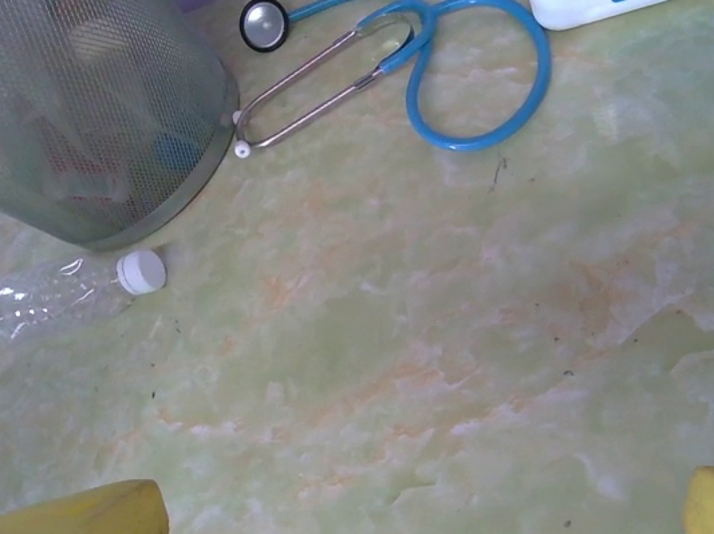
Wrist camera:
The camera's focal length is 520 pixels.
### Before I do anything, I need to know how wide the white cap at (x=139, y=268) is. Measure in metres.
around 0.032 metres

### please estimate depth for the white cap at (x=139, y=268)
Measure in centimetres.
around 38.3 centimetres

